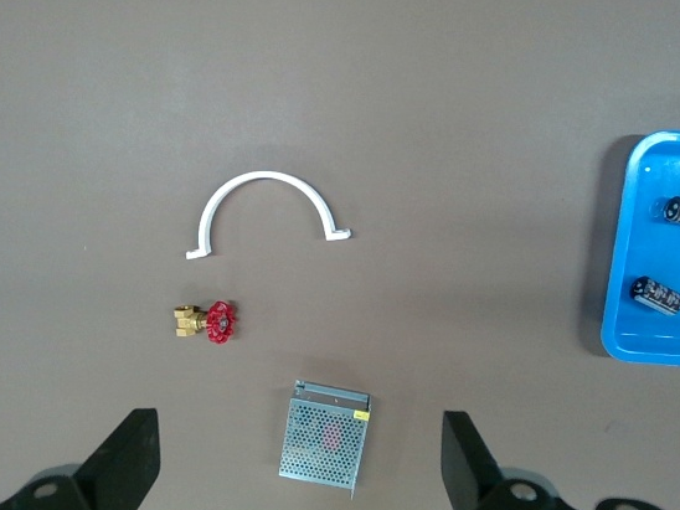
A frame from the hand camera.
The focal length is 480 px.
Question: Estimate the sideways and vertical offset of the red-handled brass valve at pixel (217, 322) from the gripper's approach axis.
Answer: 4.9 inches left; 2.1 inches down

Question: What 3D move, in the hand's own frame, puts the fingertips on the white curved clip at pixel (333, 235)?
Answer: 0.5 inches right; 2.0 inches up; 16.0 inches forward

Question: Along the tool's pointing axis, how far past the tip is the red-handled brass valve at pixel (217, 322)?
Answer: about 16.1 inches

